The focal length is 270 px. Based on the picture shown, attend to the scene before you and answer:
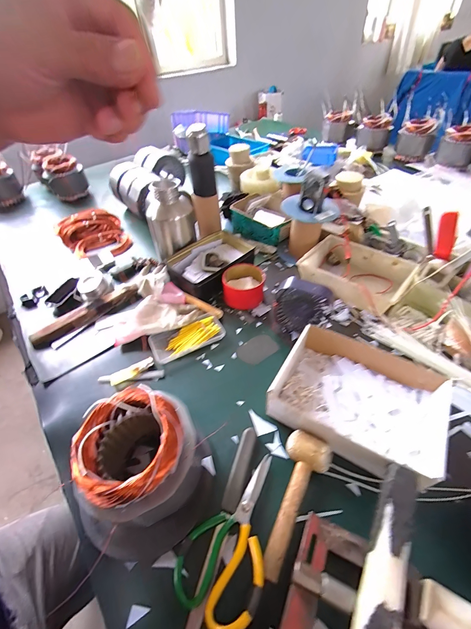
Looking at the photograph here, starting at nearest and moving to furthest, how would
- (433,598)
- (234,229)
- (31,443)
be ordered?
(433,598), (234,229), (31,443)

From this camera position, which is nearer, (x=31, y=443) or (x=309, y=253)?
(x=309, y=253)

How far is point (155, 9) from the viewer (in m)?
1.467

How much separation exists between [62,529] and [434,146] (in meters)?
1.789

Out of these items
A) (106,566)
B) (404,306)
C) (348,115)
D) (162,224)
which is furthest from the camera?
(348,115)

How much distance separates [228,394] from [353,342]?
0.253 metres

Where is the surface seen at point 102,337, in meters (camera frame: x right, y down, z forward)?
(-0.307, 0.054, 0.622)

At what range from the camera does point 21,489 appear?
3.703 feet

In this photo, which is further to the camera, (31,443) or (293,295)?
(31,443)

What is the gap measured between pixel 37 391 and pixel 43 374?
35 millimetres

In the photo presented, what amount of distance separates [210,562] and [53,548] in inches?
11.81

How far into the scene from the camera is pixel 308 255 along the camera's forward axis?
724 millimetres

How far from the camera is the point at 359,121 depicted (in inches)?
51.67

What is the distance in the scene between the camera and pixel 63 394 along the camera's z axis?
52.2 centimetres

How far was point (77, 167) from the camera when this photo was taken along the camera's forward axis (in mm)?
1112

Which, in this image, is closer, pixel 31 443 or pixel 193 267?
pixel 193 267

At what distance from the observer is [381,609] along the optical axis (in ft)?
0.854

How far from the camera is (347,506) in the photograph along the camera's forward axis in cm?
38.6

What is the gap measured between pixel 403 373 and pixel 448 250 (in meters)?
0.353

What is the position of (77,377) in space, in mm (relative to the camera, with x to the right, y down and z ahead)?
(-323, 129, 551)

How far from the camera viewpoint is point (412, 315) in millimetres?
622

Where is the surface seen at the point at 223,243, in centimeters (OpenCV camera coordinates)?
(-3.8, -22.0, 83.1)

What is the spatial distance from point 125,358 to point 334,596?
0.498 metres
